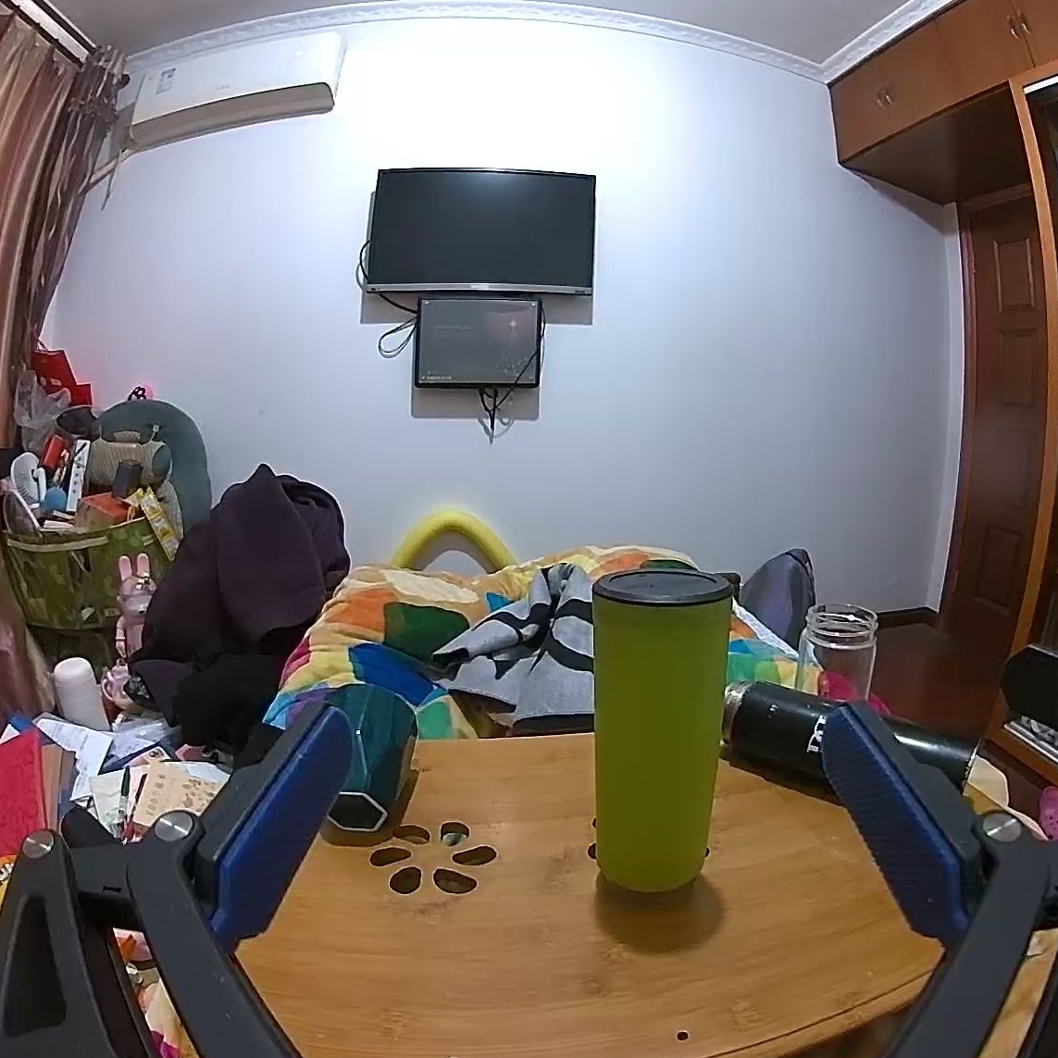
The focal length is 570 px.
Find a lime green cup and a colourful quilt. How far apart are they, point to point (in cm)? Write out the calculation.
Lime green cup: pixel (663, 624), depth ≈ 23.7 cm
Colourful quilt: pixel (385, 619), depth ≈ 89.6 cm
Gap in the image plane ≈ 37.9 cm
Depth gap = 89.6 - 23.7 = 65.9 cm
Distance = sqrt(gap in the image plane^2 + depth gap^2) = sqrt(37.9^2 + 65.9^2) = 76.0 cm
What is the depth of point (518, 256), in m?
1.68
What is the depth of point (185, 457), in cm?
151.2
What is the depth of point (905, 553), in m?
2.35
